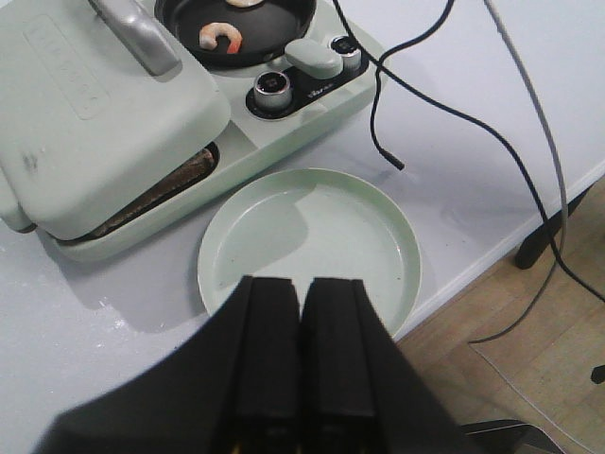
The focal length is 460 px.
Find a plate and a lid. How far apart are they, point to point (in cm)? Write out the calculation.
Plate: at (299, 226), depth ≈ 41.6 cm
Lid: at (95, 128), depth ≈ 33.5 cm
Gap across the image ≈ 16.3 cm
Depth gap = 41.6 - 33.5 = 8.1 cm
Straight-line distance = √(gap across the image² + depth gap²) = √(16.3² + 8.1²) = 18.2 cm
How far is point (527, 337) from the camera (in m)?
1.162
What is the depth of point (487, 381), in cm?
110.3
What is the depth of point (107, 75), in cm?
35.4
